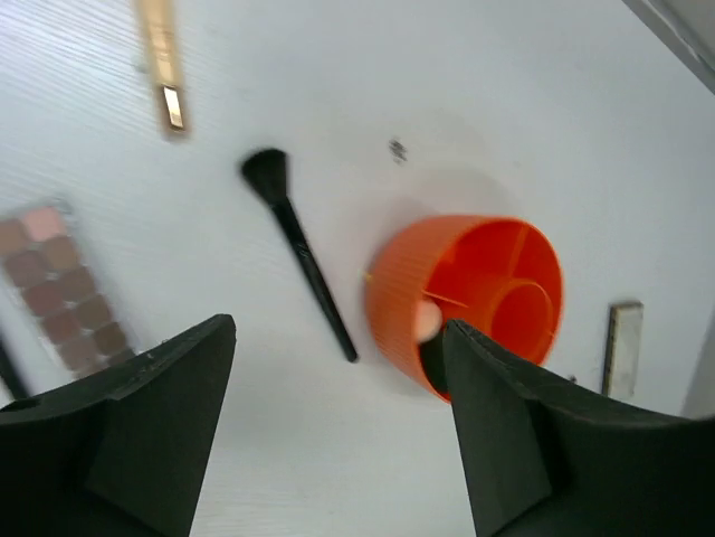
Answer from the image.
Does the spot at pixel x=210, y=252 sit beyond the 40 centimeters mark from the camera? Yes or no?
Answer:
no
